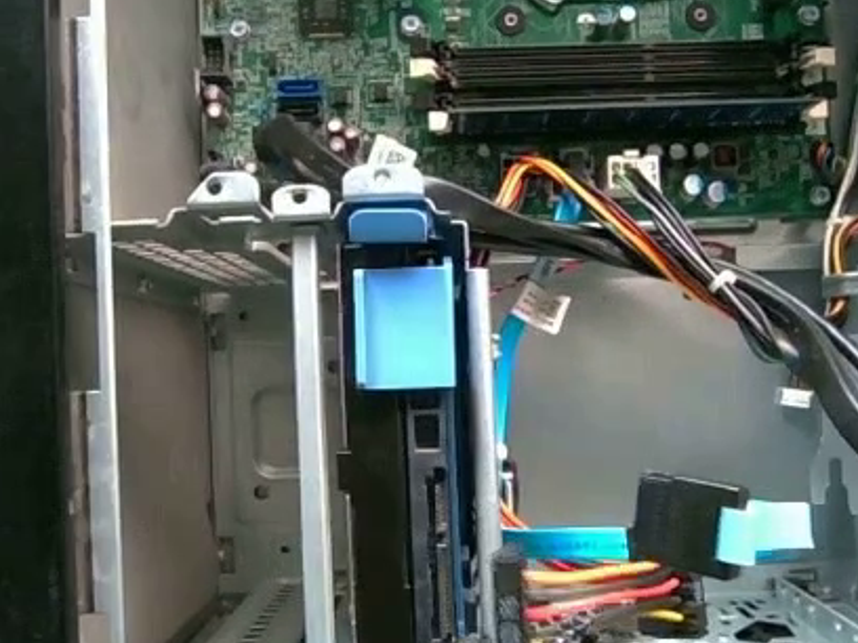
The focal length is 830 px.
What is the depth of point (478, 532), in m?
0.192
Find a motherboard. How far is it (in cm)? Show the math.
Pixel: (598, 1)
Edge pixels: (202, 25), (823, 25)
Size in the image = 823 - 202 = 621 px
True size ~ 24.4 cm
Depth = focal length * true size / size in the image = 830 * 24.4 / 621 = 32.6 cm
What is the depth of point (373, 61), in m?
0.322
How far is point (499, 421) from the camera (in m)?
0.268
